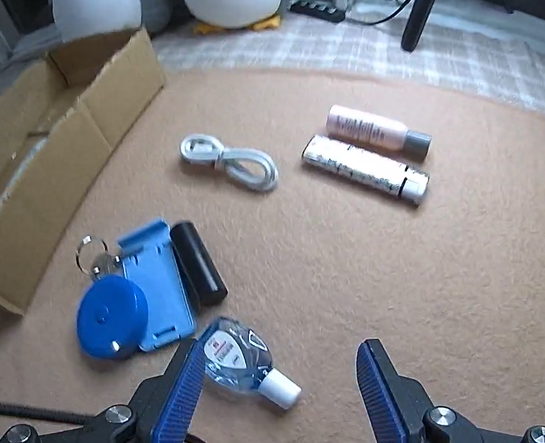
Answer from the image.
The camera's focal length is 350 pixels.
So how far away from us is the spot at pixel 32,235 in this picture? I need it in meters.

0.203 m

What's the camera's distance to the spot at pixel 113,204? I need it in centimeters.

24.4 cm

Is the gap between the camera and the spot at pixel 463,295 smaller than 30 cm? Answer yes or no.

yes

